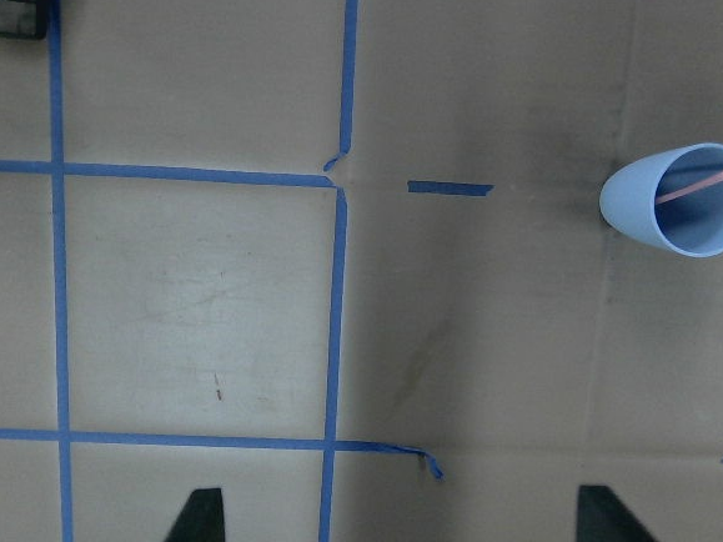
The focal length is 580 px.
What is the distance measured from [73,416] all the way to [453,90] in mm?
441

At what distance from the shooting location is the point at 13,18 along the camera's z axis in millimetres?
458

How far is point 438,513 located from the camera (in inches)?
21.42

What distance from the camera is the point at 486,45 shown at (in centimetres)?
48.4

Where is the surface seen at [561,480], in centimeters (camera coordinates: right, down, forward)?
(18.9, 19.8, 54.3)

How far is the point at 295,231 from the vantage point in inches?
19.71

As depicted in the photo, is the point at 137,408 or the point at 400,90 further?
the point at 137,408

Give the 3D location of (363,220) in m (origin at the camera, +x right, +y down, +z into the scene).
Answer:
(0.002, -0.044, 0.501)

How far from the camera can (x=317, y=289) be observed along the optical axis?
50.9 centimetres

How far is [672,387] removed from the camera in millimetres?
534

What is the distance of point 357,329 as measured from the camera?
0.515 meters

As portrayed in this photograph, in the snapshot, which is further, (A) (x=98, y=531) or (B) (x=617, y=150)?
(A) (x=98, y=531)

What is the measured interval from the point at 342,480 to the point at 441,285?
20.4cm

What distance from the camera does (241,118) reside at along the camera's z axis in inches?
19.12

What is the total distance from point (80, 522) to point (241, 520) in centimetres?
14.9

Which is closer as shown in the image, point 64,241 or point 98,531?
point 64,241

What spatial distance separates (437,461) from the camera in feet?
1.759

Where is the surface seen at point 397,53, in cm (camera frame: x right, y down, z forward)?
(3.0, -18.1, 48.2)

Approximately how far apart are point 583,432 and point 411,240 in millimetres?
244

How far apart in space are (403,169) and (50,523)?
0.461m

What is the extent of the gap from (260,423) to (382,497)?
0.135 m
